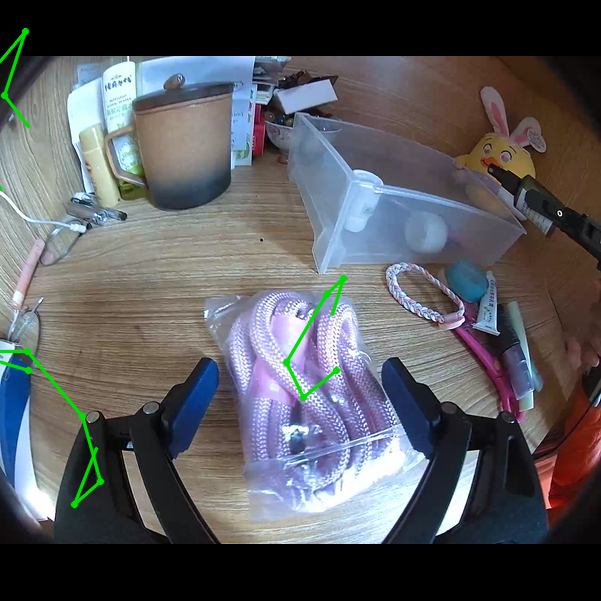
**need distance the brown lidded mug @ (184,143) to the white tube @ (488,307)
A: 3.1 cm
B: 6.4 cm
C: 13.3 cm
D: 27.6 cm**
D

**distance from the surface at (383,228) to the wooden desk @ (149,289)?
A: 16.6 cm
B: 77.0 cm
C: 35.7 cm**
A

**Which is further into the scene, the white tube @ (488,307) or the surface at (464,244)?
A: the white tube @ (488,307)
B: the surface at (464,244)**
B

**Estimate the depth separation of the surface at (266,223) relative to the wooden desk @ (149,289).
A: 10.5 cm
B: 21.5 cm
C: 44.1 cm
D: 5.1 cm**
D

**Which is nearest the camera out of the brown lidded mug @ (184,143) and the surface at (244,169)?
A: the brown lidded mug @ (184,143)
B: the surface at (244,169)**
A

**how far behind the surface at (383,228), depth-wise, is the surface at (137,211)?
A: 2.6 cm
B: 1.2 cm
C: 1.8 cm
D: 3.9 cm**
D

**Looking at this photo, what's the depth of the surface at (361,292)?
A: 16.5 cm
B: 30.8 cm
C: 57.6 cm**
A

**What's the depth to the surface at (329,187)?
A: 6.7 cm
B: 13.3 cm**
B

